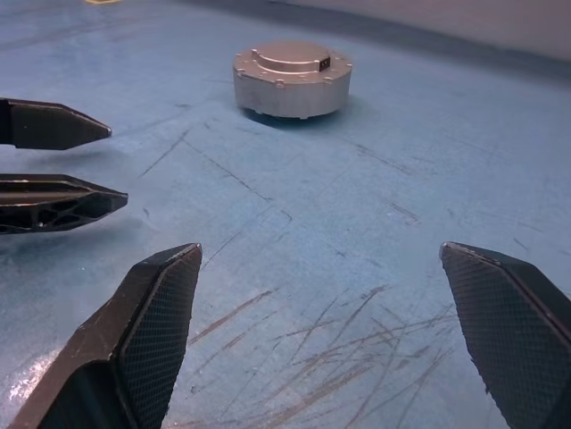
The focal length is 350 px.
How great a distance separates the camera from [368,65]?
0.39 meters

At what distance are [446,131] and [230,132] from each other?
0.549 ft

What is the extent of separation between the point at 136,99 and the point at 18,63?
16.3cm

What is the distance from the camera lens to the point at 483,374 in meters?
0.08

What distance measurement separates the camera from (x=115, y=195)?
0.17 metres

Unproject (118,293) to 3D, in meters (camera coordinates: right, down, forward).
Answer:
(-0.033, 0.016, 0.071)

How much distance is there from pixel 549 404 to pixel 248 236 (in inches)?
5.38

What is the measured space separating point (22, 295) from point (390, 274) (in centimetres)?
16.2

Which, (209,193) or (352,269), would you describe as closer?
(352,269)

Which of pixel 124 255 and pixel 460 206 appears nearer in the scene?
pixel 124 255

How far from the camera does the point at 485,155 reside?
24.8 centimetres

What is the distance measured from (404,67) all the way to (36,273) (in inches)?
15.43

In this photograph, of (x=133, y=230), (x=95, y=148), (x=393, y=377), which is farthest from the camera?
(x=95, y=148)

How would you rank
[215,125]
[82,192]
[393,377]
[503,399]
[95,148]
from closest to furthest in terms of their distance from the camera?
[503,399] < [393,377] < [82,192] < [95,148] < [215,125]

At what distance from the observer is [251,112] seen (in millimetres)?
289

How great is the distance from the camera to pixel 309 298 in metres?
0.15

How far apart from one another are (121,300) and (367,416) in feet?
0.30

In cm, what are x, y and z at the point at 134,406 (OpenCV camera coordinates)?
(-2.6, 3.4, 6.3)

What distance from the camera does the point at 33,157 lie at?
227mm

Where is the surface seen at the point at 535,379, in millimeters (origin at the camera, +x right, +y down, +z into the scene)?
(47, 30, 64)

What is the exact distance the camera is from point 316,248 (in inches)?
6.90

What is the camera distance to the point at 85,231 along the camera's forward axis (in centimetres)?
17.9

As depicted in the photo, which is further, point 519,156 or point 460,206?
point 519,156
